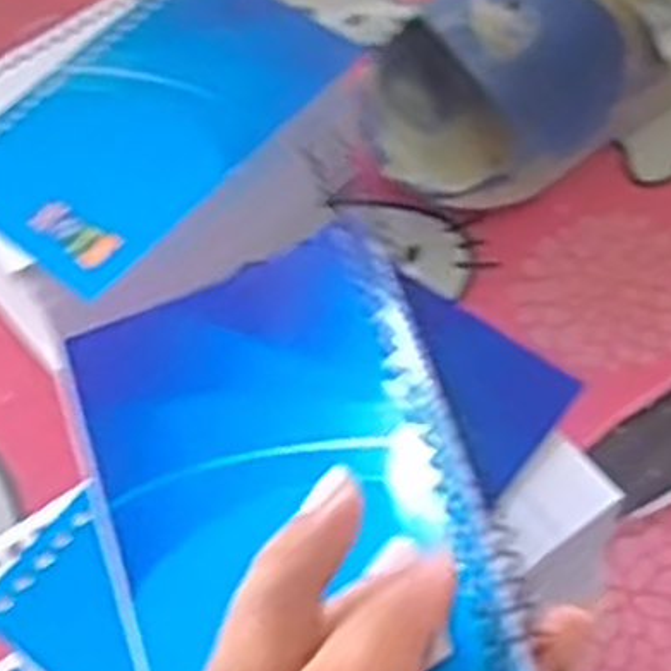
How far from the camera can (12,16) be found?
540mm

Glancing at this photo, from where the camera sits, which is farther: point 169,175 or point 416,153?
point 416,153

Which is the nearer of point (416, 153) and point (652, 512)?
point (652, 512)

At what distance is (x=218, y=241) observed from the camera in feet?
1.322

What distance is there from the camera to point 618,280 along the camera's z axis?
1.484ft

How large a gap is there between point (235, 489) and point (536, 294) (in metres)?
0.195

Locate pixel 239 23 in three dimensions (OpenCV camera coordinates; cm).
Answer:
(-3.3, -10.8, 44.3)

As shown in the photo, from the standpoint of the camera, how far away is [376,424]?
0.282 m

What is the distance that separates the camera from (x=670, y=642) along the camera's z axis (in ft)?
1.265

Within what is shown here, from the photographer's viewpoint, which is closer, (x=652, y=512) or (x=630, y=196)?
(x=652, y=512)

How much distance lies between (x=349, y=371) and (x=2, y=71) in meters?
0.215

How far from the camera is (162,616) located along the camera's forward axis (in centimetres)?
28.0

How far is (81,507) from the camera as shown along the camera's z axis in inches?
11.75

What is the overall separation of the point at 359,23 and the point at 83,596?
0.308 m

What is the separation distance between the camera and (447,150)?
47.1cm

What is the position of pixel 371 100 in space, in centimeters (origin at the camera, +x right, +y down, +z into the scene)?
(1.4, -8.7, 46.9)

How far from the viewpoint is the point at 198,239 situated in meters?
0.403

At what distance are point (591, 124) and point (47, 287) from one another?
0.643 feet

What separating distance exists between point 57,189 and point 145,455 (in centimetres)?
14.6

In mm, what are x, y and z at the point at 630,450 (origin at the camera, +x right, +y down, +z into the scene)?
(98, 38, 421)

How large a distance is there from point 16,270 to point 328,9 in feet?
0.650
